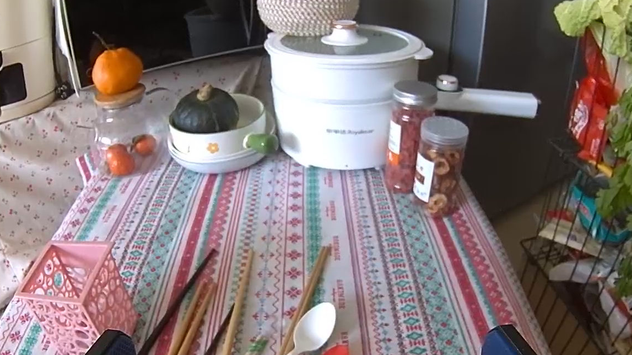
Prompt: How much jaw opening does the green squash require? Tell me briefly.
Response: Close to 9.9 centimetres.

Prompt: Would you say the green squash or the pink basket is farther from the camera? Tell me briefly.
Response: The green squash.

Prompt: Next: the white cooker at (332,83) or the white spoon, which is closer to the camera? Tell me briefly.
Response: Should be the white spoon.

